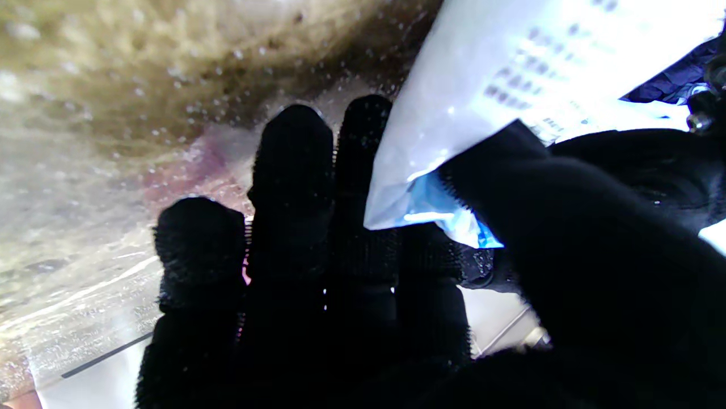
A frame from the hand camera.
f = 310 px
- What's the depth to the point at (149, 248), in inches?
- Roughly 4.7 in.
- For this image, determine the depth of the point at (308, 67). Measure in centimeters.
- Roughly 6.7 cm.
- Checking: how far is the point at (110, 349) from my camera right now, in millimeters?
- Roughly 382 mm.
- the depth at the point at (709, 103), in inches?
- Roughly 5.9 in.
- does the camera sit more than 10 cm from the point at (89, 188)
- No.
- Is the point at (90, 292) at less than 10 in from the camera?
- Yes.
